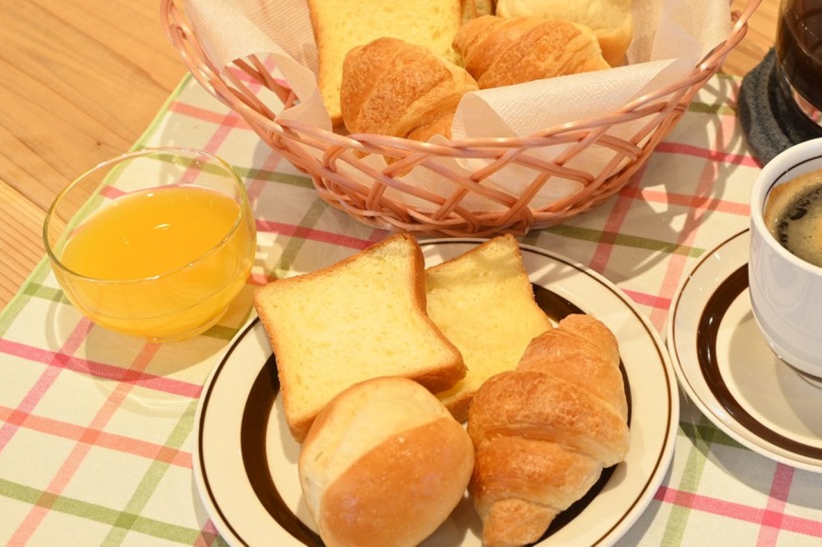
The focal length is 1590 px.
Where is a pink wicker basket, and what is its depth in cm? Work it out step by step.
Position in the image: (497, 159)
Opposite edges: (222, 102), (684, 107)
Size in the image = √((684 − 222)² + (107 − 102)²) = 462 px
Actual size ≈ 21.9 cm
Depth = focal length × actual size / size in the image = 1590 × 21.9 / 462 = 75.4 cm
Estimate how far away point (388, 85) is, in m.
0.77
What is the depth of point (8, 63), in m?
0.92
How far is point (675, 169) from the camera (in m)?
0.83
